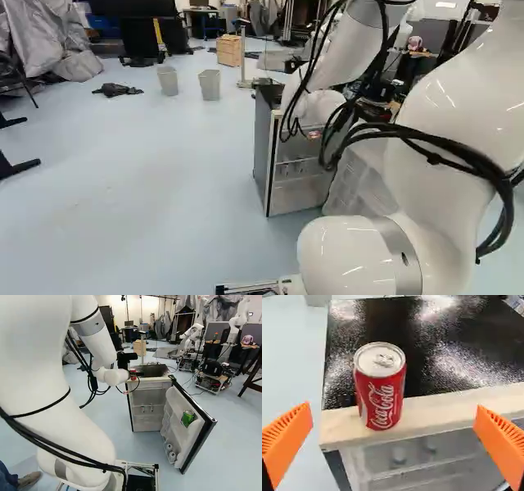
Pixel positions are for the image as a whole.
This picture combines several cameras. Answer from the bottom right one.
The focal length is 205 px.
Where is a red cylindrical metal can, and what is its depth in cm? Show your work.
Pixel: (381, 387)
Endpoints: (355, 386), (404, 386)
Size in pixels = 404 - 355 = 49 px
Physical size ≈ 5.8 cm
Distance from the camera = focal length × physical size / size in pixels = 205 × 5.8 / 49 = 24.3 cm
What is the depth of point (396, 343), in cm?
41.8
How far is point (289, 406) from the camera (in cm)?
120.7
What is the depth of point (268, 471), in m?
0.117
